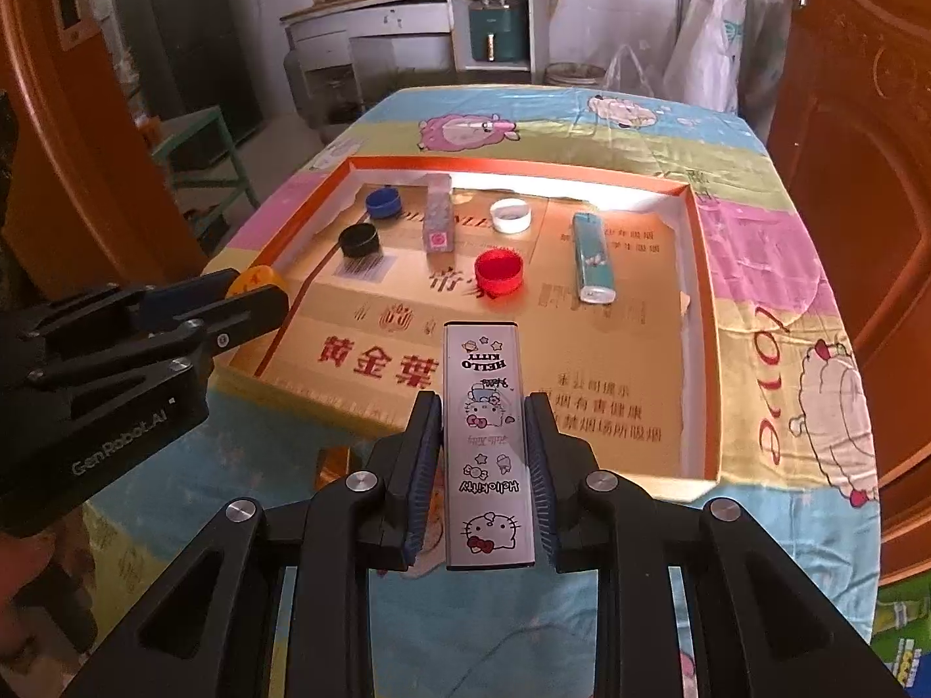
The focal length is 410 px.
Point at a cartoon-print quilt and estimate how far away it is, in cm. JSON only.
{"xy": [509, 632], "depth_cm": 12.9}
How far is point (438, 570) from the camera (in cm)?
15.1
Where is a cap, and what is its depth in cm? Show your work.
Position in the image: (498, 267)
Edges: (475, 272), (522, 272)
Apparent size = 522 − 475 = 47 px
Actual size ≈ 3.0 cm
Depth = focal length × actual size / apparent size = 410 × 3.0 / 47 = 26.2 cm
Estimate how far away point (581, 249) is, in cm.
25.9
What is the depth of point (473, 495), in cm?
10.4
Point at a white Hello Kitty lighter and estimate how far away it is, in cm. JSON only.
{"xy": [487, 472], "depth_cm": 10.8}
